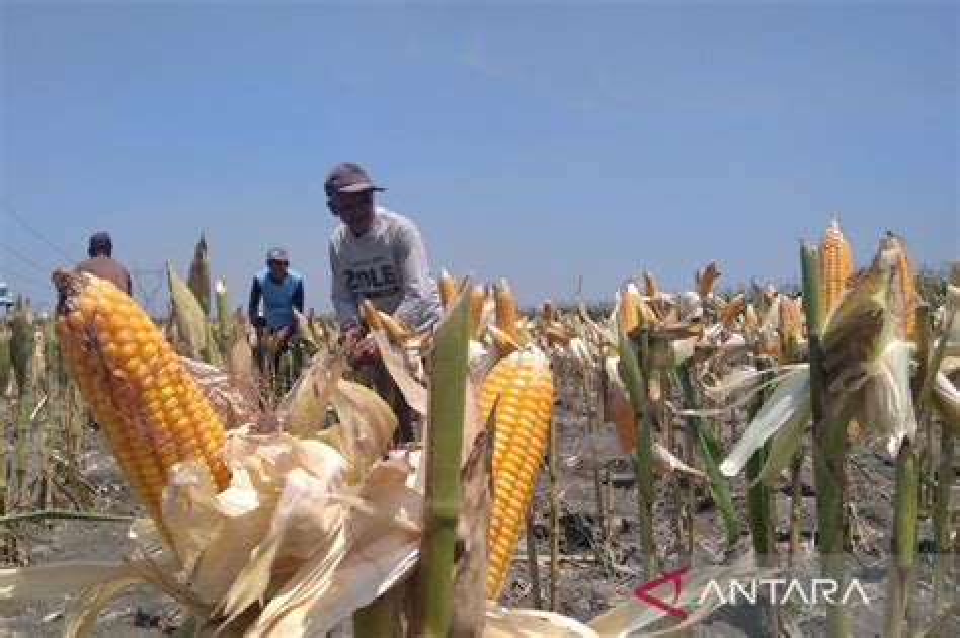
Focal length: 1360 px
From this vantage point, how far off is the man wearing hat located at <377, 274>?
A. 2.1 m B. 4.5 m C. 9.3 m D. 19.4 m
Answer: B. 4.5 m
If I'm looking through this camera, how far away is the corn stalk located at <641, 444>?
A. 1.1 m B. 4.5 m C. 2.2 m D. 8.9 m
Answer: C. 2.2 m
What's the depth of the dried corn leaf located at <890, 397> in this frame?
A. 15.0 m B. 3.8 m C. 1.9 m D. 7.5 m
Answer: C. 1.9 m
